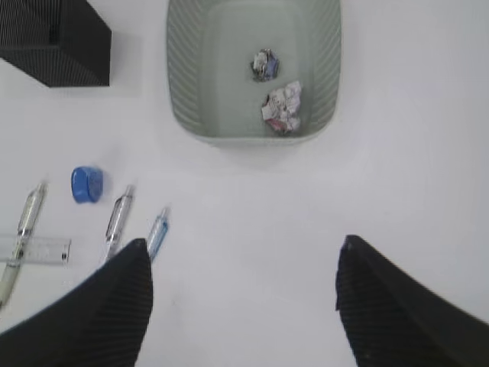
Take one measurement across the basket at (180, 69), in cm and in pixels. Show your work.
Physical size ≈ 15.7 cm
Edge pixels: (167, 72), (340, 72)
Size in the image = 340 - 167 = 173 px
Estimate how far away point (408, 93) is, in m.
0.42
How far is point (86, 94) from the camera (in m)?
0.43
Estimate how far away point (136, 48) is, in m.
0.44
